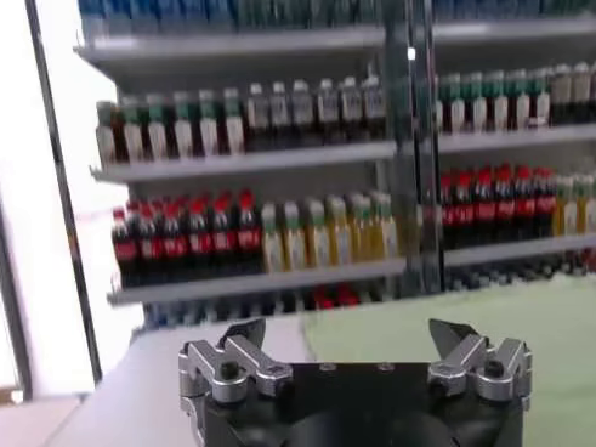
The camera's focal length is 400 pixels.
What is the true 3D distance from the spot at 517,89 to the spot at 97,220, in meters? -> 1.646 meters
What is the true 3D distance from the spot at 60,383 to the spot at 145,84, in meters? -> 1.580 meters
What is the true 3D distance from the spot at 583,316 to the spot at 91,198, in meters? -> 1.765 meters
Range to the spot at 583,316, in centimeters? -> 48.5 centimeters
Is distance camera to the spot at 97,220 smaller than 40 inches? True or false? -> false
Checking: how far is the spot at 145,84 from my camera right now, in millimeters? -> 1116 millimeters
